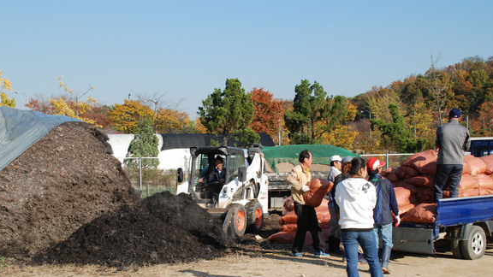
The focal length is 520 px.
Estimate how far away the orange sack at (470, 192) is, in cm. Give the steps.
Edges: (458, 193), (479, 192)
True size ≈ 39.4 cm
Size in pixels = √((479 - 458)² + (193 - 192)²) = 21 px
Depth = focal length · true size / size in pixels = 520 · 39.4 / 21 = 975.6 cm
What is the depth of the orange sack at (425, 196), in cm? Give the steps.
Edges: (415, 195), (433, 195)
True size ≈ 34.8 cm
Size in pixels = 433 - 415 = 18 px
Depth = focal length · true size / size in pixels = 520 · 34.8 / 18 = 1005.3 cm
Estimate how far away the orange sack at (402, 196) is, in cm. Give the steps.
Edges: (398, 186), (398, 209)
True size ≈ 41.1 cm
Size in pixels = 209 - 186 = 23 px
Depth = focal length · true size / size in pixels = 520 · 41.1 / 23 = 929.2 cm
